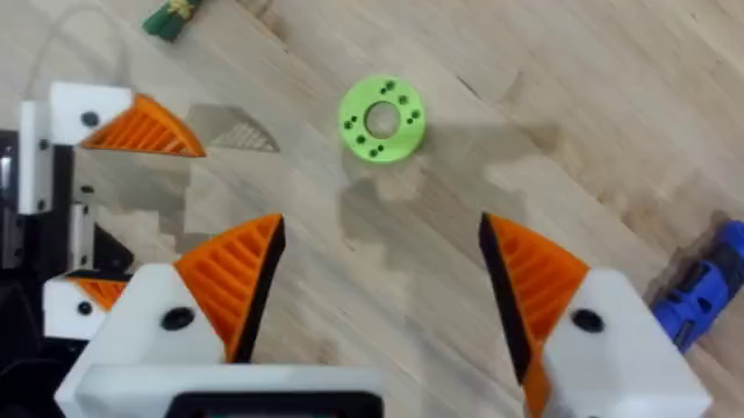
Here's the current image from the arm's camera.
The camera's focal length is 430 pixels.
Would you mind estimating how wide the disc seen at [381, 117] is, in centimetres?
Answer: Approximately 9 centimetres
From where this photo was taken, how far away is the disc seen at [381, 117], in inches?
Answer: Approximately 18 inches
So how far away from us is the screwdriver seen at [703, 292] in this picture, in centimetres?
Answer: Approximately 42 centimetres
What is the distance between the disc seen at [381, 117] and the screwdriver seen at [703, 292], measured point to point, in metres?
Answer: Approximately 0.37 metres
